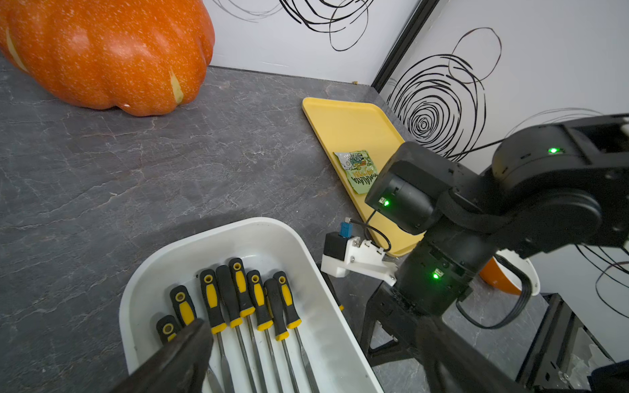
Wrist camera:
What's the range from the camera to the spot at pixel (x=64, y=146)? About 27.0 centimeters
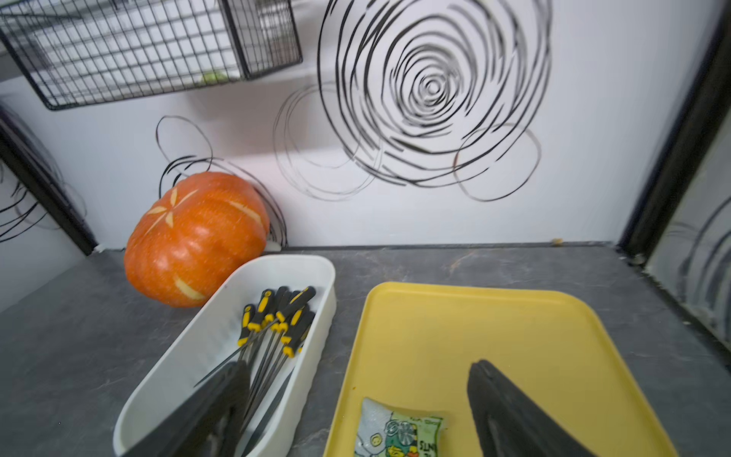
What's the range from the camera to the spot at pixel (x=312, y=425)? About 26.4 centimeters
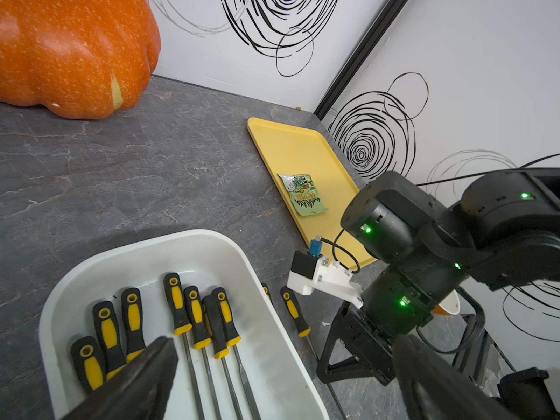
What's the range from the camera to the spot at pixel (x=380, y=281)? About 24.3 centimeters
